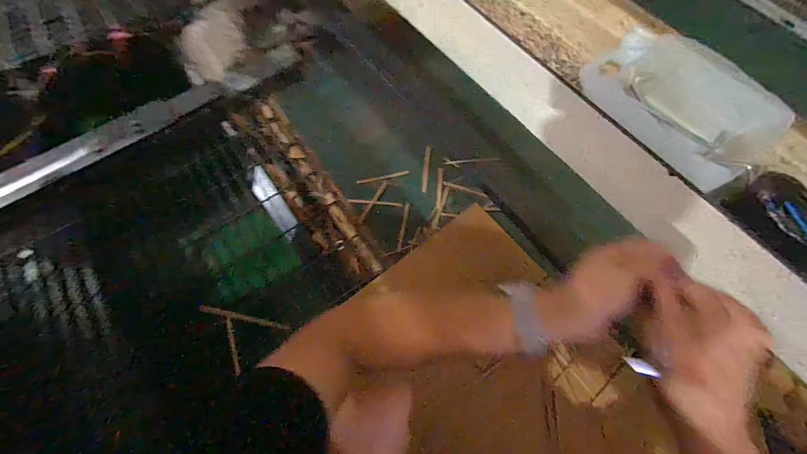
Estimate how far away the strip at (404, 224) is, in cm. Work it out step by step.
Edge pixels: (407, 202), (399, 252)
Physical size ≈ 13.2 cm
Size in pixels = √((407 − 399)² + (252 − 202)²) = 51 px
Focal length ≈ 340 px
Distance from the camera = focal length × physical size ÷ size in pixels = 340 × 13.2 ÷ 51 = 88.0 cm
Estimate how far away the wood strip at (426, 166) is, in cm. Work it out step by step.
Edge pixels: (428, 146), (423, 193)
Physical size ≈ 13.1 cm
Size in pixels = √((428 − 423)² + (193 − 146)²) = 47 px
Distance from the camera = focal length × physical size ÷ size in pixels = 340 × 13.1 ÷ 47 = 94.8 cm
